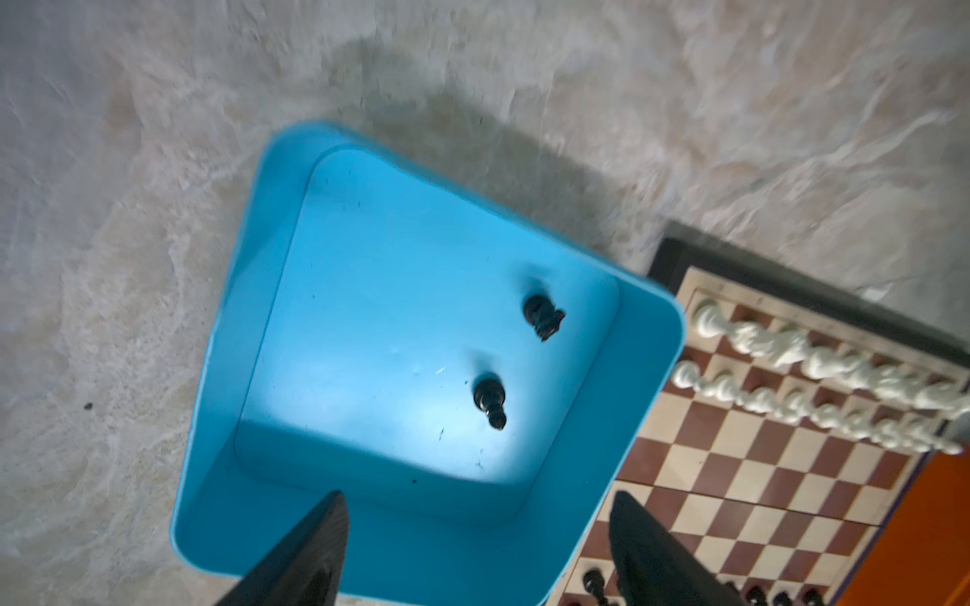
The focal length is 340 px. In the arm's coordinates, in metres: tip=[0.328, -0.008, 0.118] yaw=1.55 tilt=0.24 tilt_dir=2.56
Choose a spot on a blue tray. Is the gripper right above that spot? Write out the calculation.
Blue tray: pixel (368, 288)
Where the gripper would land: (449, 353)
Error right in the picture ≈ -0.044 m
Error up in the picture ≈ 0.037 m
Picture right, in the arm's axes = (cos(yaw), sin(yaw)) = (cos(1.55), sin(1.55)) = (0.021, 1.000)
Picture up, in the arm's axes = (-sin(yaw), cos(yaw)) = (-1.000, 0.021)
Move = error right × picture right + error up × picture up = -0.044 × (0.021, 1.000) + 0.037 × (-1.000, 0.021) = (-0.038, -0.043) m
Target = tip + move = (0.328, -0.008) + (-0.038, -0.043) = (0.290, -0.051) m
Distance to move = √((-0.038)² + (-0.043)²) = 0.057 m
Lined up (within 0.02 m)? 0.057 ≥ 0.02, so no
